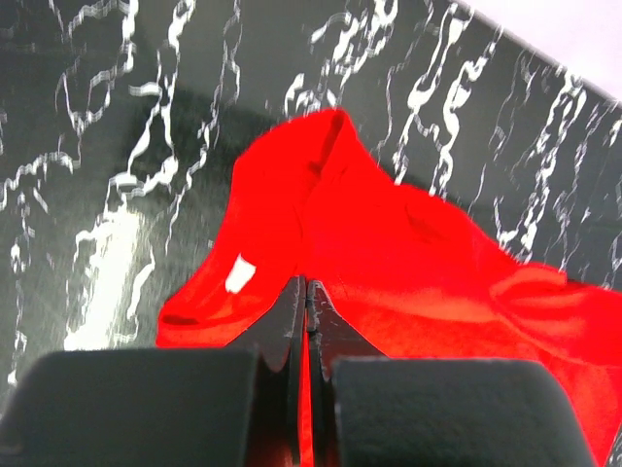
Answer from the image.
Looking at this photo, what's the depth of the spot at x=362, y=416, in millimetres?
31 mm or so.
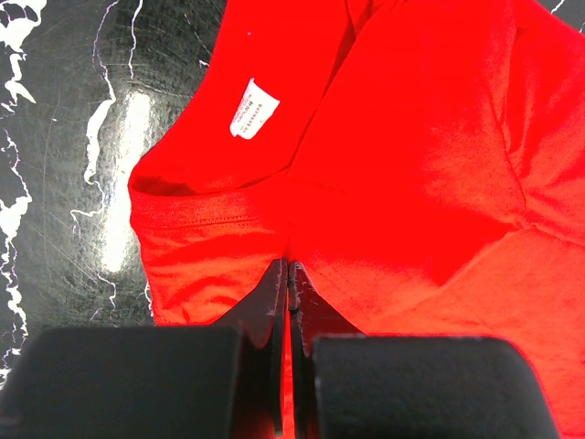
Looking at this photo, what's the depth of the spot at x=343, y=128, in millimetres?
206 mm or so.
